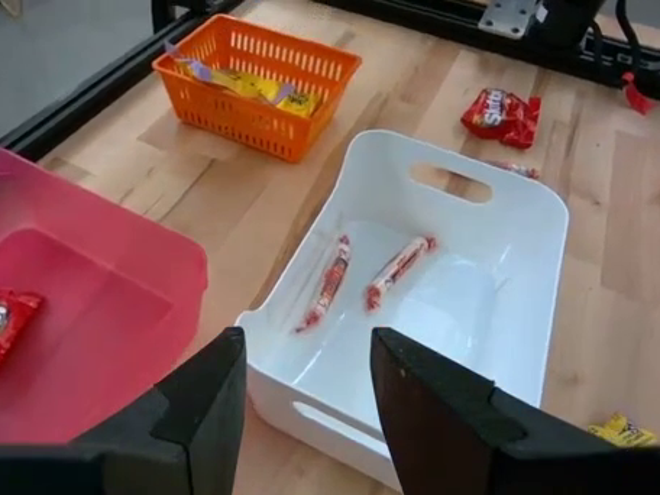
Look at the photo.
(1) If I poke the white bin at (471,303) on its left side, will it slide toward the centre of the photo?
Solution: no
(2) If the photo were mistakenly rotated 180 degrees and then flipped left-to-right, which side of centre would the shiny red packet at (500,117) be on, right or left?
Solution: right
